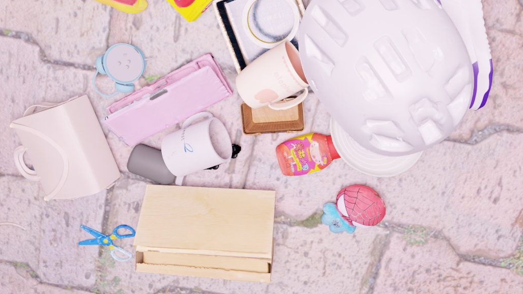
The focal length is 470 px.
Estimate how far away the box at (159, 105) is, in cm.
85.7
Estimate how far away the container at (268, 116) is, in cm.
85.7
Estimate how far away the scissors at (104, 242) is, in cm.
97.9
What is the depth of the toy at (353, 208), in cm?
89.7
